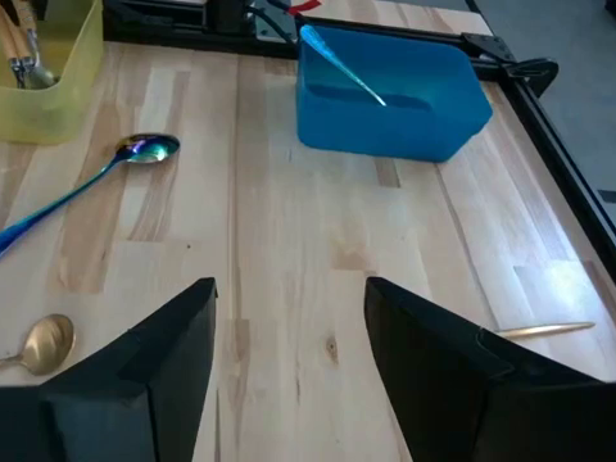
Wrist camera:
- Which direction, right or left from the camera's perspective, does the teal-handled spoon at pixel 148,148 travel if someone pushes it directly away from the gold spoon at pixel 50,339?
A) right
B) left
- A
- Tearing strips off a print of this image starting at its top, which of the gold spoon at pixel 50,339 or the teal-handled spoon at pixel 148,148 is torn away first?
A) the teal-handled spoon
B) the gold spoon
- A
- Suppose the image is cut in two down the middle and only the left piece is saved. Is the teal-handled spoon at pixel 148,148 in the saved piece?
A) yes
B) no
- A
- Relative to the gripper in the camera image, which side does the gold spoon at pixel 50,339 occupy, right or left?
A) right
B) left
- B
